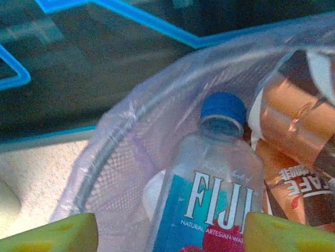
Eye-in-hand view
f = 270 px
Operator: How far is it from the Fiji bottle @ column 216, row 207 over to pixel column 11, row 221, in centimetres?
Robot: It comes to 46.6 centimetres.
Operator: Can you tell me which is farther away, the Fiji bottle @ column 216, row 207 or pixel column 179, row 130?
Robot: Probably pixel column 179, row 130.
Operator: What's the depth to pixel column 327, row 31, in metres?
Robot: It's 0.158 metres away.
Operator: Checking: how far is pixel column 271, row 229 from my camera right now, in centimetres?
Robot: It's 7.6 centimetres away.
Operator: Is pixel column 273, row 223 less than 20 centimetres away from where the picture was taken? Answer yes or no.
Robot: yes
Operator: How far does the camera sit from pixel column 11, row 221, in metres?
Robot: 0.463 metres or so.
